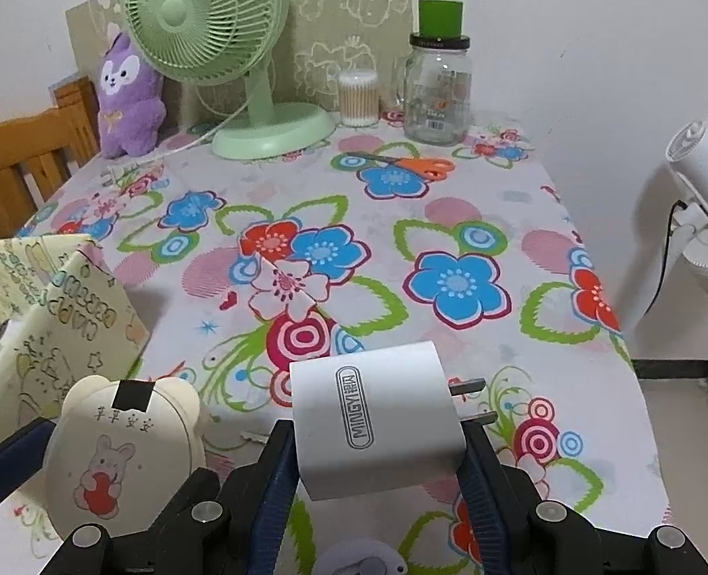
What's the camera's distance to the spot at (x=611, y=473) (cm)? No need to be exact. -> 19 cm
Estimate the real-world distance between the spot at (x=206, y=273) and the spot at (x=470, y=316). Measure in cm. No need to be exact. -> 21 cm
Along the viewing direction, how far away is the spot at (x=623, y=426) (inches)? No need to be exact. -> 8 in
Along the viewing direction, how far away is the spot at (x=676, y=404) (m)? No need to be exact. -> 0.94 m
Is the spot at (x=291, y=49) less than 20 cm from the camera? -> no
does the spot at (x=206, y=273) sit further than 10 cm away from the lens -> yes
